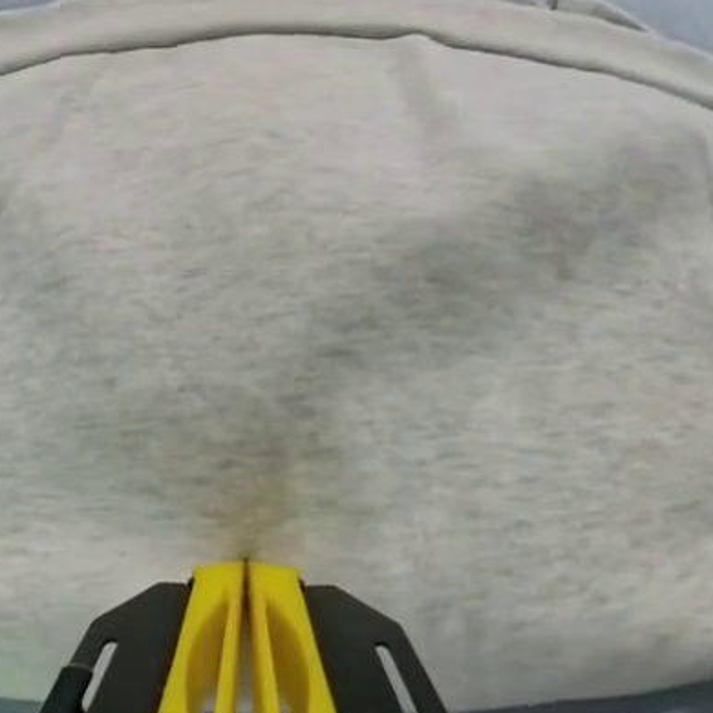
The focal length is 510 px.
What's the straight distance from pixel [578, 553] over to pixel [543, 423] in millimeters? 42
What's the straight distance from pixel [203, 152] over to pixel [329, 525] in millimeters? 138
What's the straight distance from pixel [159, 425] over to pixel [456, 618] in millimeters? 108
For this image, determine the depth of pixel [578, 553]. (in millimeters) 150
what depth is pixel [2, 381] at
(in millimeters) 154
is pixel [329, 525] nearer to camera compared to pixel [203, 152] Yes.
